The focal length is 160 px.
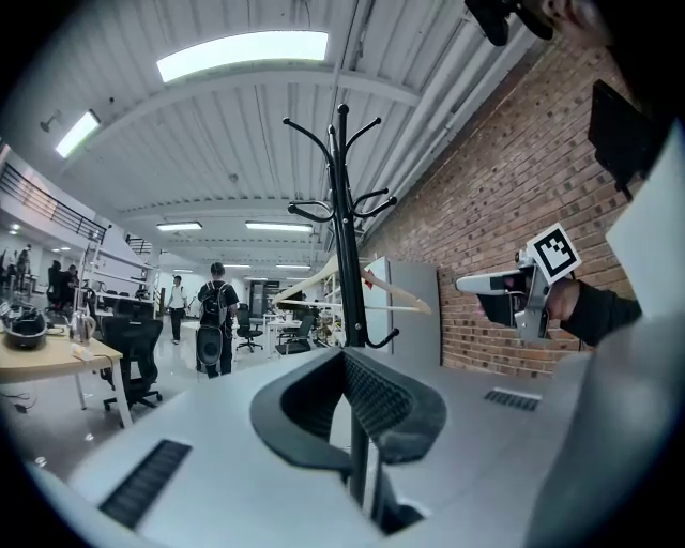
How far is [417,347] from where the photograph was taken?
1152 millimetres

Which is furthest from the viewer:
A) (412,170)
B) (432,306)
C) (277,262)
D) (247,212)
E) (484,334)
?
(277,262)

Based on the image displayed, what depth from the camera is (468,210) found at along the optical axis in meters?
1.05

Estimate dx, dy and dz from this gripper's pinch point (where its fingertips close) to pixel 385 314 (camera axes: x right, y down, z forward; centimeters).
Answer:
(31.9, 25.9, 104.7)

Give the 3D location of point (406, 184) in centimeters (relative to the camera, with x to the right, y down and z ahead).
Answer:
(79.1, -108.0, 177.0)

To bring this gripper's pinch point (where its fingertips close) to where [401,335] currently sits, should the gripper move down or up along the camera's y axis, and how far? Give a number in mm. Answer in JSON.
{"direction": "down", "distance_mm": 428}

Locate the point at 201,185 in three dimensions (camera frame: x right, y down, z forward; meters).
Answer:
(-2.234, -1.385, 1.914)

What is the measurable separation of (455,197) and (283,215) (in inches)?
116.73

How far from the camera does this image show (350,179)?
2223mm

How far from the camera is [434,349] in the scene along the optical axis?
1186mm

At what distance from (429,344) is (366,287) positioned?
756mm

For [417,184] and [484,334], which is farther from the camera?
[417,184]

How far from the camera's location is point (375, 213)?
14.51 inches

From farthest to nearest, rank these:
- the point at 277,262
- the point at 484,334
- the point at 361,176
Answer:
the point at 277,262 → the point at 361,176 → the point at 484,334

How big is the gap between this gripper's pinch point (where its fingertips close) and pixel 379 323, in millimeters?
1232

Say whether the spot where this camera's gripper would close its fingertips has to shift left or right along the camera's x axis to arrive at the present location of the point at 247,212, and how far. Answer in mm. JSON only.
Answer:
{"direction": "left", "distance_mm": 1659}

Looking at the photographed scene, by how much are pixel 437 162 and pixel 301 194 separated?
2.04 m

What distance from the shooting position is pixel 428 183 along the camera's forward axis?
1.49 metres

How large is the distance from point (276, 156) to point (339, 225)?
2062 millimetres

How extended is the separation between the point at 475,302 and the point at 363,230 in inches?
90.99

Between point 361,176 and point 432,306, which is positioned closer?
point 432,306

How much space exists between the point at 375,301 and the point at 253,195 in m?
2.58

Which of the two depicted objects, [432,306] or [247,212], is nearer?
[432,306]

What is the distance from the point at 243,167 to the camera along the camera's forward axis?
5.858ft

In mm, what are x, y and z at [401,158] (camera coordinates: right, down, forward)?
(614, -1159, 1398)

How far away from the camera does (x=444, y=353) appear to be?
3.961 feet

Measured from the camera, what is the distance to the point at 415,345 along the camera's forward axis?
3.775 ft
